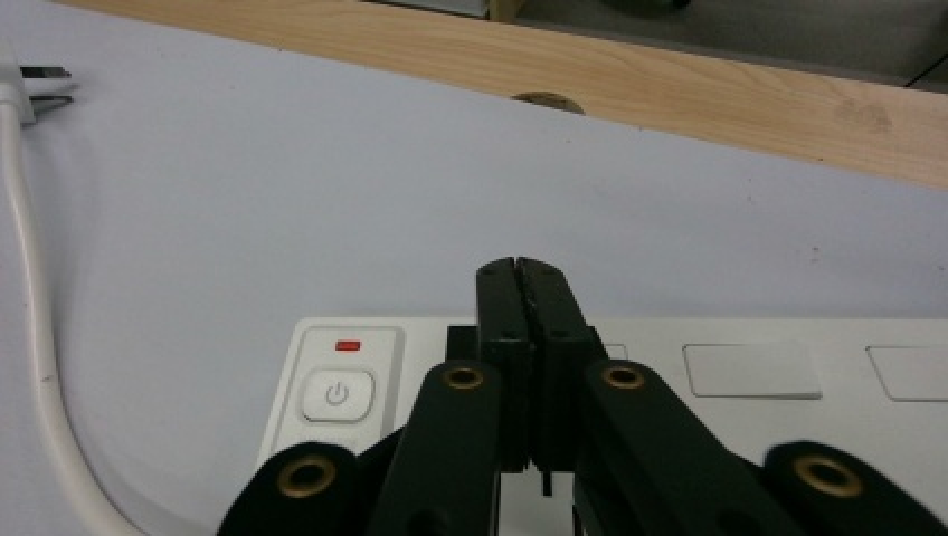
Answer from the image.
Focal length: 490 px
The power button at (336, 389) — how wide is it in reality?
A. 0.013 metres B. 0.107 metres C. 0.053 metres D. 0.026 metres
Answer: A
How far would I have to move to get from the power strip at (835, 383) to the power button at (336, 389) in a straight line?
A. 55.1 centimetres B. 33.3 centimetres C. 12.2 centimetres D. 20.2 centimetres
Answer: C
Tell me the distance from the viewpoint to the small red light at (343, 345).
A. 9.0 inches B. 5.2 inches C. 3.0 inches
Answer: B
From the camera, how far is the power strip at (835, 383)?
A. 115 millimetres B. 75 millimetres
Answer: A
